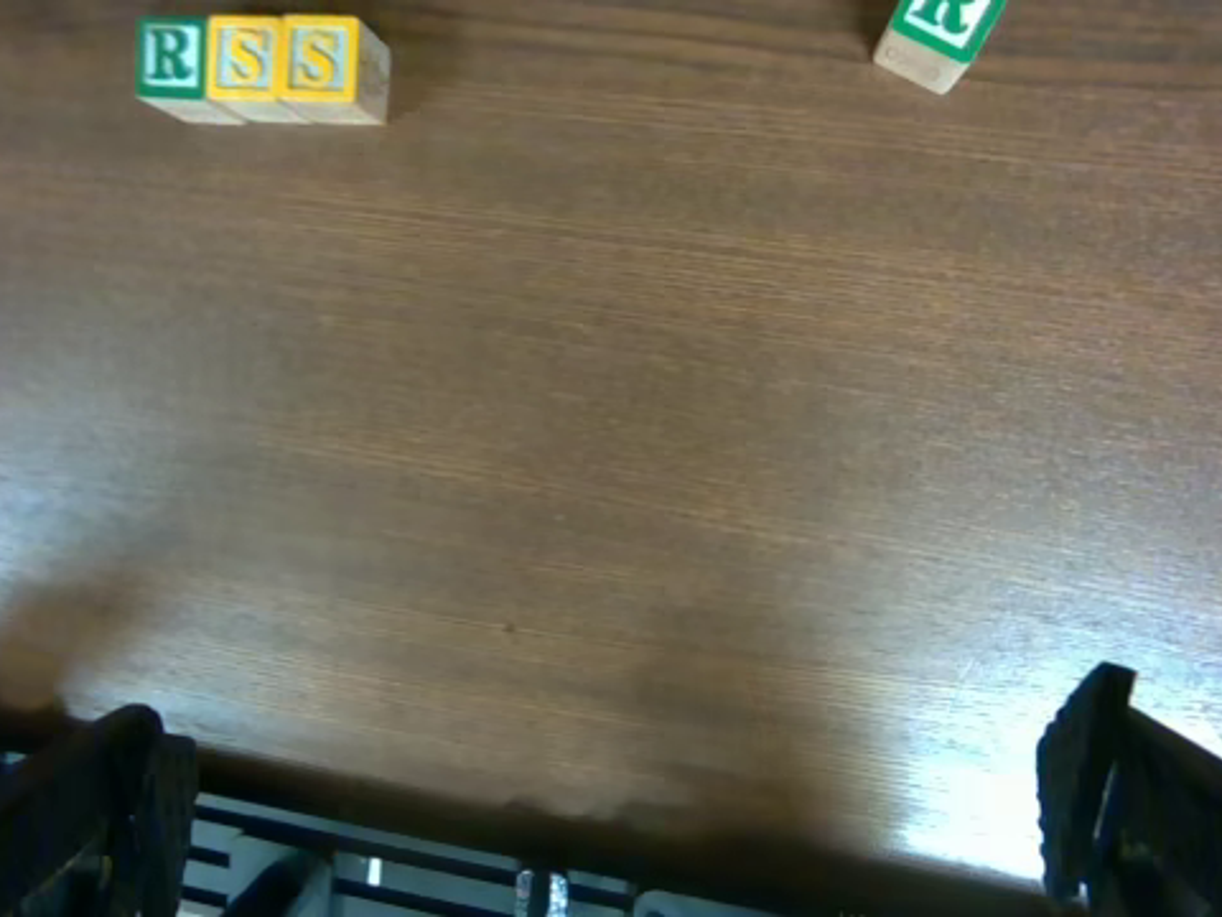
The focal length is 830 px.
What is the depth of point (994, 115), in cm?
29.9
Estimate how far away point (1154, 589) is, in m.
0.307
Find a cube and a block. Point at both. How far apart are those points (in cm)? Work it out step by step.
Cube: pixel (240, 100), depth ≈ 31.5 cm
Block: pixel (337, 59), depth ≈ 30.8 cm
Gap in the image plane ≈ 4.1 cm
Depth gap = 31.5 - 30.8 = 0.7 cm
Straight-line distance = √(gap in the image plane² + depth gap²) = √(4.1² + 0.7²) = 4.2 cm
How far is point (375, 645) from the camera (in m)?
0.362
